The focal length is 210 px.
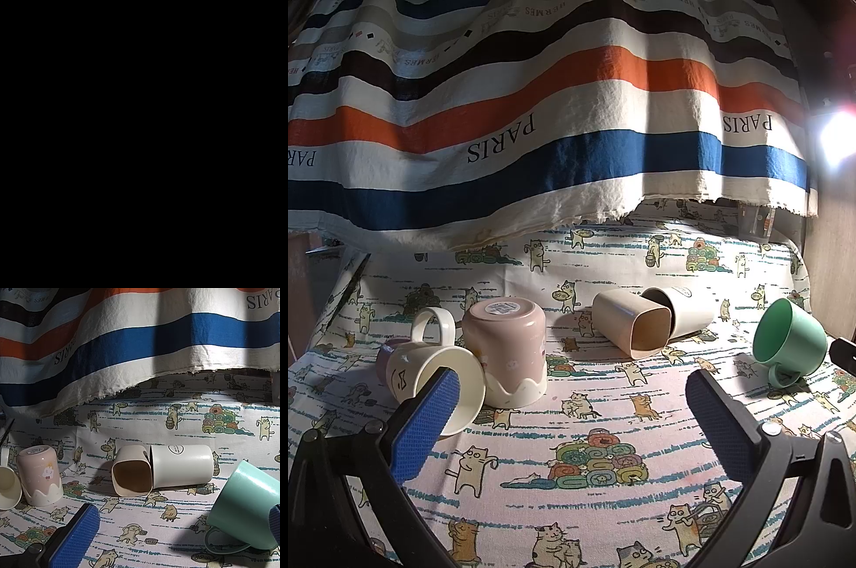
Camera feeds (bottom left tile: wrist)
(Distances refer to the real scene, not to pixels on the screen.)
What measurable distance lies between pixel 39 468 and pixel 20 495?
2.98 inches

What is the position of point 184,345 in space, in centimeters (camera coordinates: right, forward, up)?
(7.6, 35.0, 15.2)

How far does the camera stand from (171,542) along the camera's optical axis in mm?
225

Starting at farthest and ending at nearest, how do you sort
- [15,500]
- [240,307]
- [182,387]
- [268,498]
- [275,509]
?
[182,387], [240,307], [15,500], [268,498], [275,509]

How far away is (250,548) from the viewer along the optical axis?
0.187 metres

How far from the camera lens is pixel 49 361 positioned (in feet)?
1.641

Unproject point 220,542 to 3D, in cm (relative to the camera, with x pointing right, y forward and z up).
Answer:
(8.8, 19.7, -13.3)

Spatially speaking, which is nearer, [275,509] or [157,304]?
[275,509]

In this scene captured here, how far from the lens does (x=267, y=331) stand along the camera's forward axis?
0.333m

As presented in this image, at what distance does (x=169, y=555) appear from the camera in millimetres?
202

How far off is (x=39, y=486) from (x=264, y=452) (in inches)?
17.32

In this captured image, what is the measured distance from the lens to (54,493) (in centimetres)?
33.9

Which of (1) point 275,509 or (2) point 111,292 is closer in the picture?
(1) point 275,509

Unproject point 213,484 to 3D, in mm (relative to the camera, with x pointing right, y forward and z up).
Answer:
(140, 365, -109)

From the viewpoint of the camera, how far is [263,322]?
34.1 cm

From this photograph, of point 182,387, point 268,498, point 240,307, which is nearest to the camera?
point 268,498

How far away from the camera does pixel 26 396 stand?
0.495 metres

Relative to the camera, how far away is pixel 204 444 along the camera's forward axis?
0.415 meters

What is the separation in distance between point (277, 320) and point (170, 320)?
0.211 meters

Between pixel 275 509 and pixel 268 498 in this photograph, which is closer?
pixel 275 509

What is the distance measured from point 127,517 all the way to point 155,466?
10.0 centimetres

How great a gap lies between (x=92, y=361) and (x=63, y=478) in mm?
261

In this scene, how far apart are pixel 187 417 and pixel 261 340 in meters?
0.240
